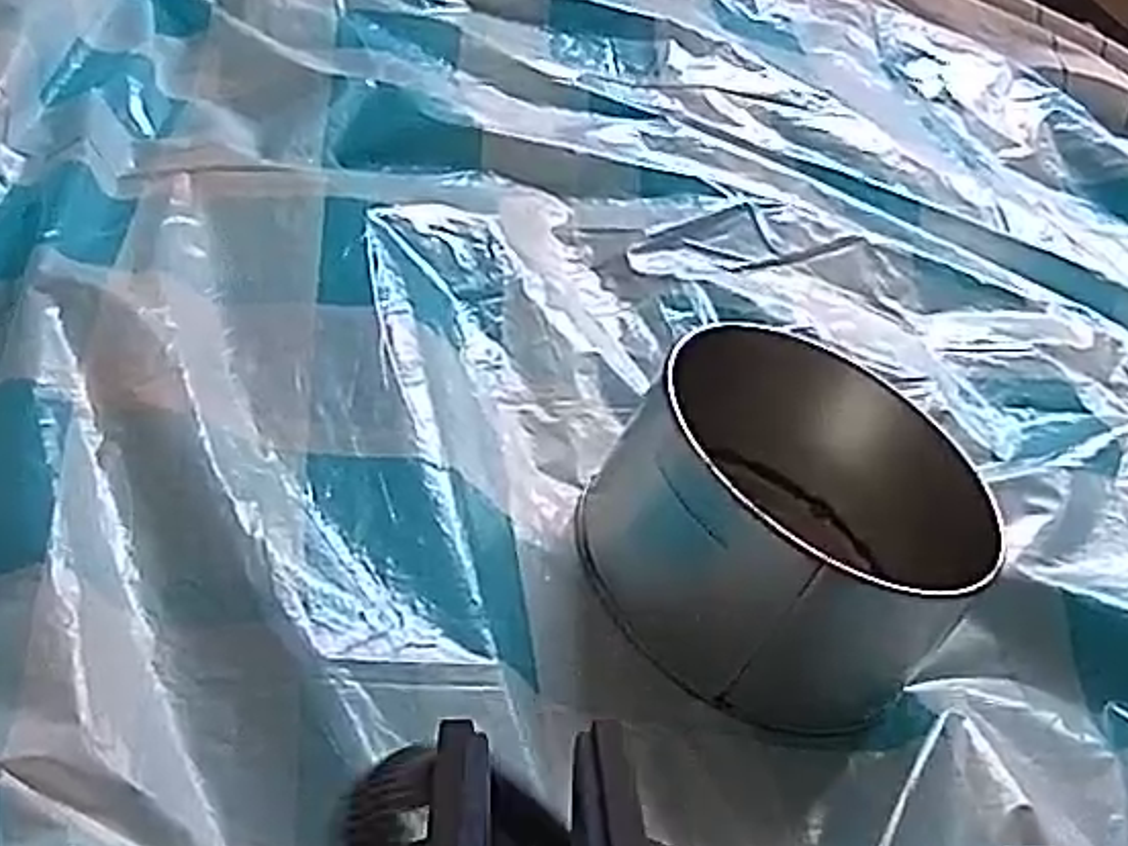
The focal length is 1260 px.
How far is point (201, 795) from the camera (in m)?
0.216
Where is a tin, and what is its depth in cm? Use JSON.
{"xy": [767, 607], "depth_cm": 27.2}
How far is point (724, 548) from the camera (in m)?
0.273
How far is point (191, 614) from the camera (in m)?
0.242
